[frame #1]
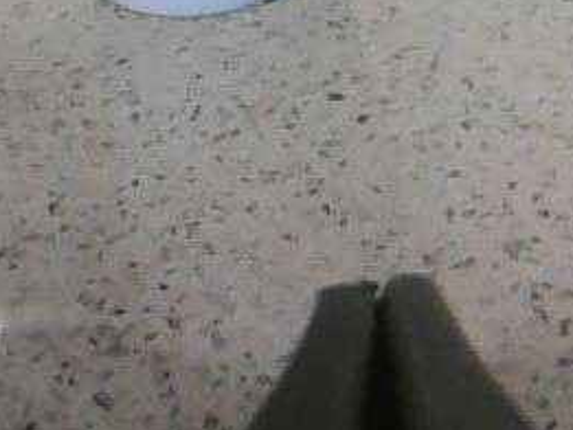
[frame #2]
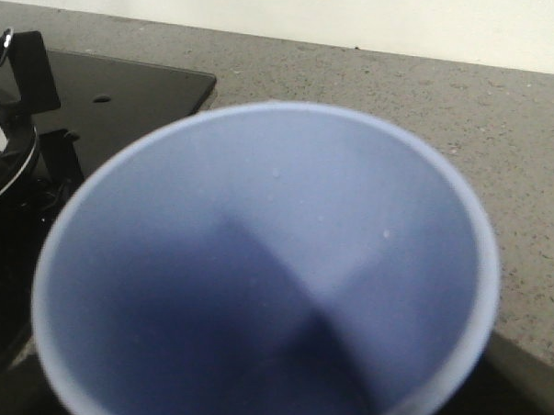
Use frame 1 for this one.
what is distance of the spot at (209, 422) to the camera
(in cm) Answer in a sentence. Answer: I'd say 15.6 centimetres.
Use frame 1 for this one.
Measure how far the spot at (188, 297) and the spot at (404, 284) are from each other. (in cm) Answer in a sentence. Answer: I get 7.3 centimetres.
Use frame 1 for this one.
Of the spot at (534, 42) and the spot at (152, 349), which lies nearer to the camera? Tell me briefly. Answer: The spot at (152, 349), I think.
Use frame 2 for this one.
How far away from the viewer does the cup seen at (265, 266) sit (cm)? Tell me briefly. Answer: Looks like 12.8 centimetres.
